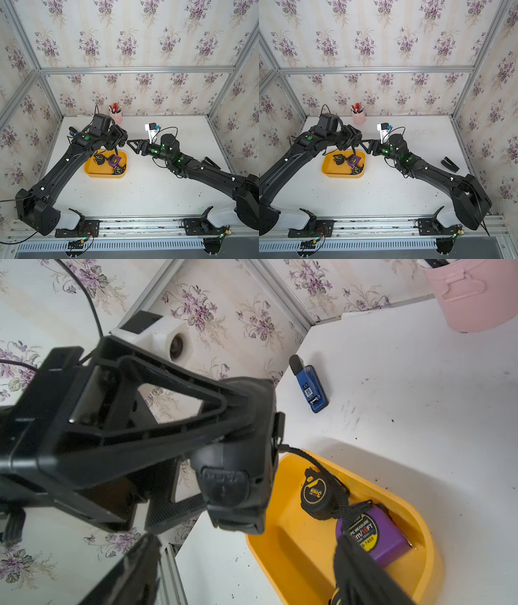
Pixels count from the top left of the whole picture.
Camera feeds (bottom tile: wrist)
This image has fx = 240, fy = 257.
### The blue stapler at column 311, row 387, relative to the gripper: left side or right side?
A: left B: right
B

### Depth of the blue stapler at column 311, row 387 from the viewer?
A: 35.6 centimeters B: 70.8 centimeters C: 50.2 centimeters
C

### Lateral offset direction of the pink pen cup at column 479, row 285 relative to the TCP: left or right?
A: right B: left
A

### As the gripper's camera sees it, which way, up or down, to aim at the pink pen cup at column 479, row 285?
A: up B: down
A

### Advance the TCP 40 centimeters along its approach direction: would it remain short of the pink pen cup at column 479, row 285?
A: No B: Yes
A

